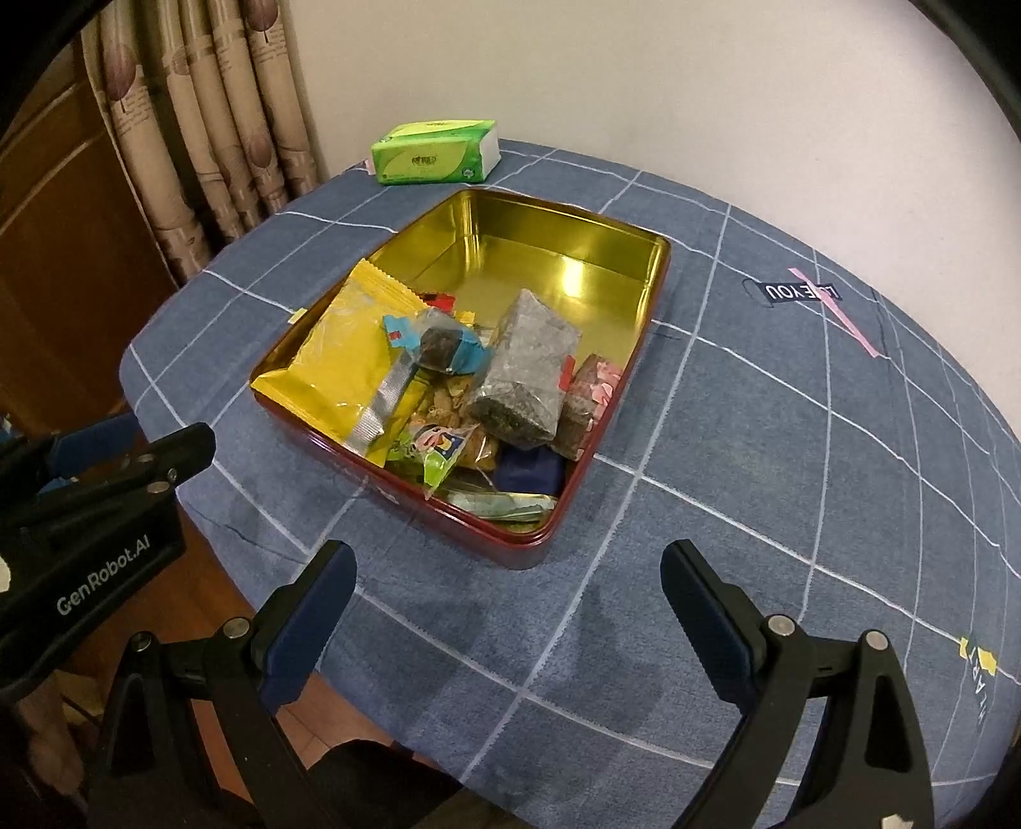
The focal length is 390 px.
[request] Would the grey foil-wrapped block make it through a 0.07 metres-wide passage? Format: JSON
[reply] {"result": true}
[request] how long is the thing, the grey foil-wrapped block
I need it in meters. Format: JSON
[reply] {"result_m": 0.061}
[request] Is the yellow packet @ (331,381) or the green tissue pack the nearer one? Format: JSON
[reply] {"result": "yellow packet"}
